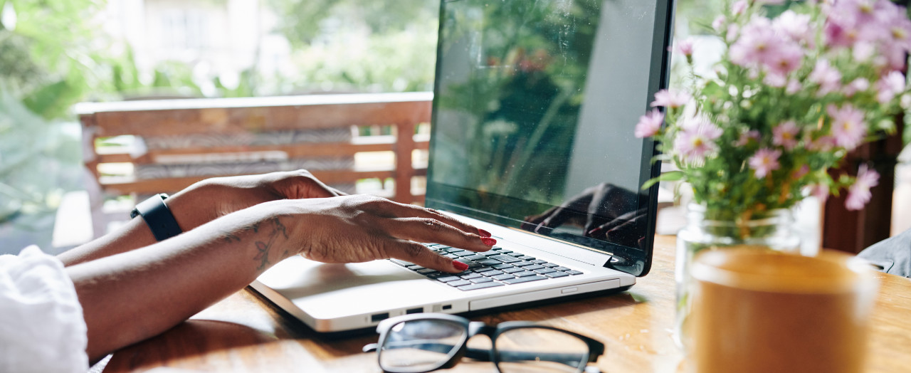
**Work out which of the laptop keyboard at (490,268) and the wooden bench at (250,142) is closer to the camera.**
the laptop keyboard

